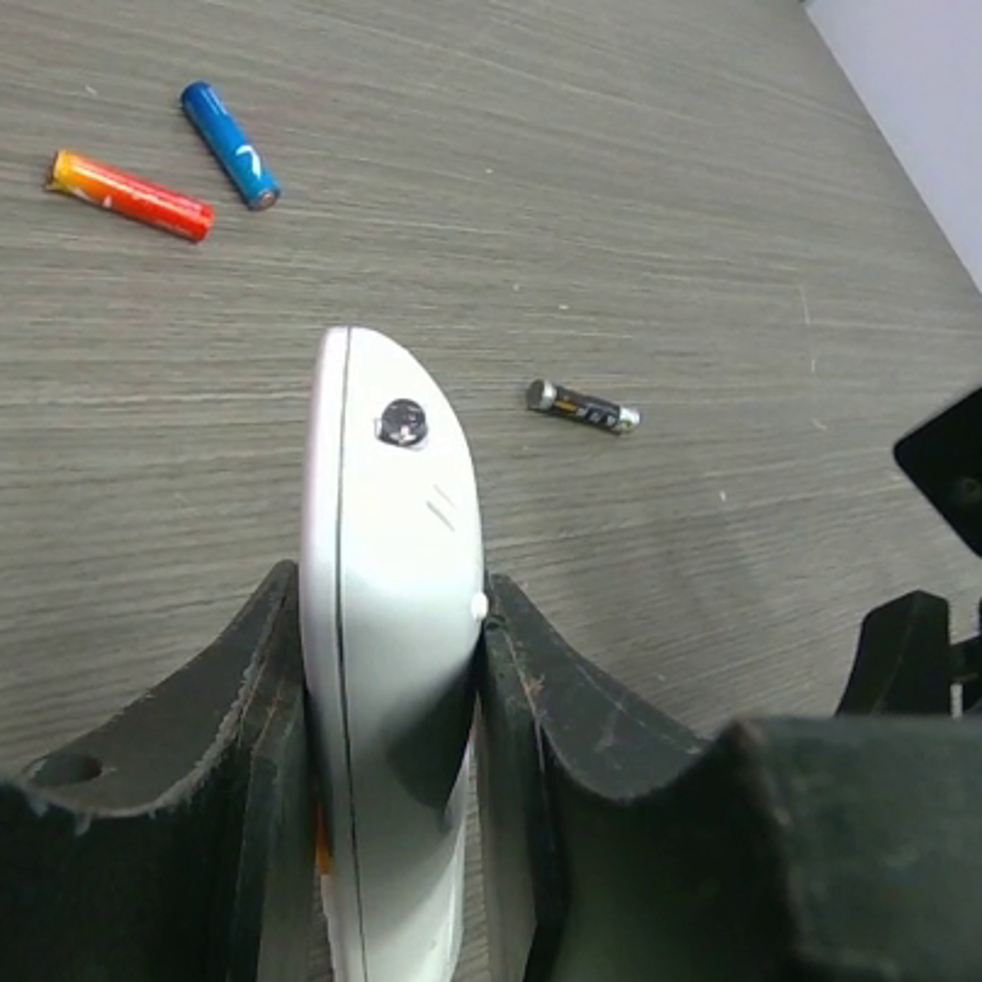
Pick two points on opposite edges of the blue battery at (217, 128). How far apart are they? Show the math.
True size ≈ 4.5 cm
Edge pixels: (188, 85), (270, 206)
Apparent size = √((270 - 188)² + (206 - 85)²) = 146 px
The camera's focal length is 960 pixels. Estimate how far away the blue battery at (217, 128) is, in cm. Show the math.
Distance from the camera = focal length · true size / apparent size = 960 · 4.5 / 146 = 29.6 cm
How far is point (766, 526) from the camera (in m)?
0.357
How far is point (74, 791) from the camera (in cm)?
7.0
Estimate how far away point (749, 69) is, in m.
0.581
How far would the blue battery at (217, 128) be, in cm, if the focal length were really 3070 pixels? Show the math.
Distance from the camera = focal length · true size / apparent size = 3070 · 4.5 / 146 = 94.6 cm
